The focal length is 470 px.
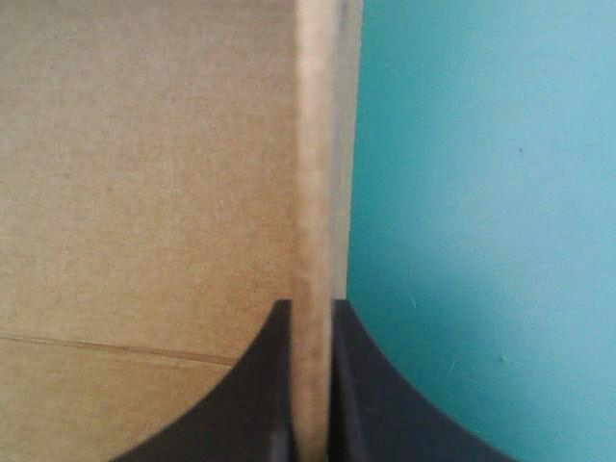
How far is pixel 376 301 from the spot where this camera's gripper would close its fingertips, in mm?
295

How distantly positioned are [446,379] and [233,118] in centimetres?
29.2

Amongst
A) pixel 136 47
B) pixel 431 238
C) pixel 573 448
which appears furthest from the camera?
pixel 431 238

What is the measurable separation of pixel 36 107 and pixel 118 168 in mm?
37

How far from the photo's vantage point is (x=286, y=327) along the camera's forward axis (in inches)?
3.97

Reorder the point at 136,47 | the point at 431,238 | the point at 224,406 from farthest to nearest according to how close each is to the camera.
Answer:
the point at 431,238 > the point at 136,47 > the point at 224,406

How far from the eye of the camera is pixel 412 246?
0.411 metres

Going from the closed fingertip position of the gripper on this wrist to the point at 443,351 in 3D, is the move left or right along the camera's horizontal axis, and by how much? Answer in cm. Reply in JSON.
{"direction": "right", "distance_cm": 10.5}

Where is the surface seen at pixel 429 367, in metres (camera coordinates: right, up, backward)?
(0.096, -0.125, -0.375)

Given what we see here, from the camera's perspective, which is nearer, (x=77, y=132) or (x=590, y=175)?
(x=77, y=132)

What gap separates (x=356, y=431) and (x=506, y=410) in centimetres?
33.1

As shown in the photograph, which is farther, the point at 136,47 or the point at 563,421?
the point at 563,421

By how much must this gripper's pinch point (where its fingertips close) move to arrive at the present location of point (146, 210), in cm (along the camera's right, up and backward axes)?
(-6.1, 3.2, -5.4)

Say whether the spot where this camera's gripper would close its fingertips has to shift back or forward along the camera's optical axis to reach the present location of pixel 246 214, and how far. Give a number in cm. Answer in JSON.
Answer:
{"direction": "forward", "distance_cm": 4.9}

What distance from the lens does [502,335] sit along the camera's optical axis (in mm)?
363

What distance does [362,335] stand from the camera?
99 mm

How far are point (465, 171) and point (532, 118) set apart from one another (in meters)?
0.070

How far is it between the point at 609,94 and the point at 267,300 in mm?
360

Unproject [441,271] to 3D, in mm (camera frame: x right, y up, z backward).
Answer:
(111, -52, -395)

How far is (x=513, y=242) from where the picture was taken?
1.252 ft

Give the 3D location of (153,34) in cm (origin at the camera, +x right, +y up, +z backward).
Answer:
(-5.2, 6.0, -16.3)

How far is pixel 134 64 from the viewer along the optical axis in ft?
0.544

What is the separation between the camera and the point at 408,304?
15.62 inches

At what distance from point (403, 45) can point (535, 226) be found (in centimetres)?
21.9

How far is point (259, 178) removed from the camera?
0.167 meters

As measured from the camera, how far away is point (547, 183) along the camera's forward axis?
0.386m
